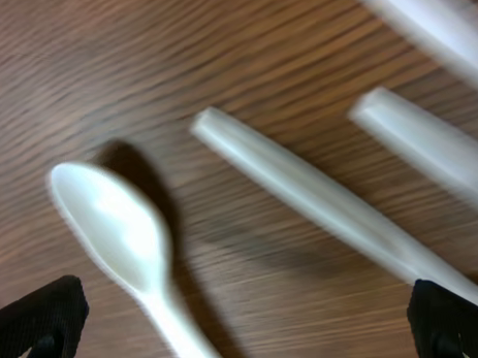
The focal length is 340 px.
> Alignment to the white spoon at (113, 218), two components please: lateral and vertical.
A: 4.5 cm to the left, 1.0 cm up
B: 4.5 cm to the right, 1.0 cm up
A
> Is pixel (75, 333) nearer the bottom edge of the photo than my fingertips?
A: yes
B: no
A
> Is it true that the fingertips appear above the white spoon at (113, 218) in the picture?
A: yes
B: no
B
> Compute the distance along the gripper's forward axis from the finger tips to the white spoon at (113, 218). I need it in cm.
2.3 cm.
